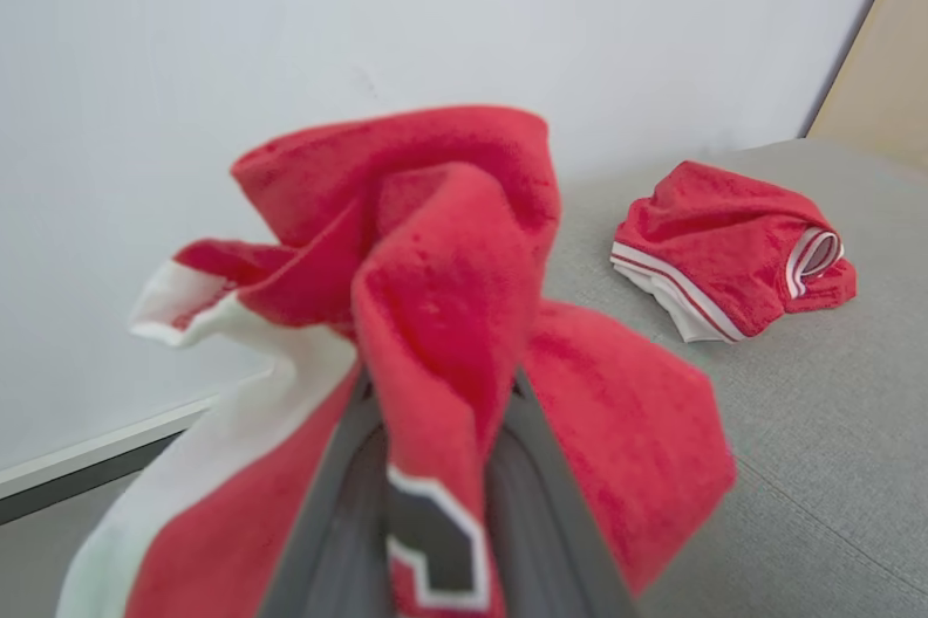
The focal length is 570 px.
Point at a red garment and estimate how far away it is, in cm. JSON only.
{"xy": [724, 241], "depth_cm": 44.2}
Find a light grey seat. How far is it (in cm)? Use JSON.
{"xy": [871, 554], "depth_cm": 33.9}
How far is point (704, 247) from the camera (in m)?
0.45
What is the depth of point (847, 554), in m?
0.34
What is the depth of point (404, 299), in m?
0.07
